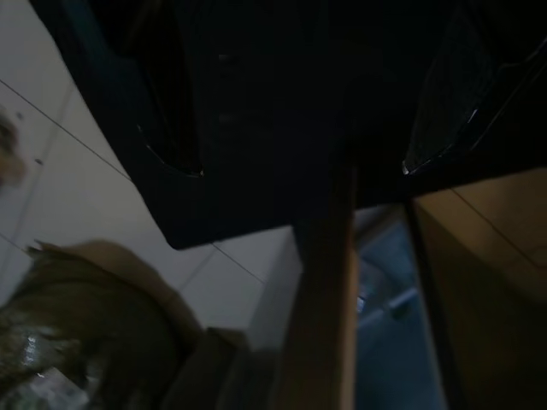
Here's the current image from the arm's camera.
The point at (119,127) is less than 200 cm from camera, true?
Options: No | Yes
Yes
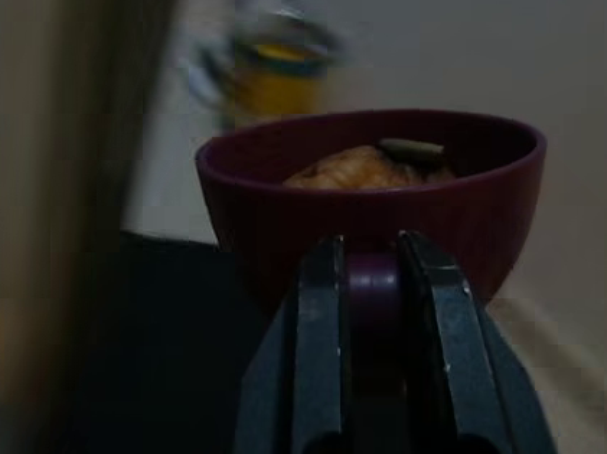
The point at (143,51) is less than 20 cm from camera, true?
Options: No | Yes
No
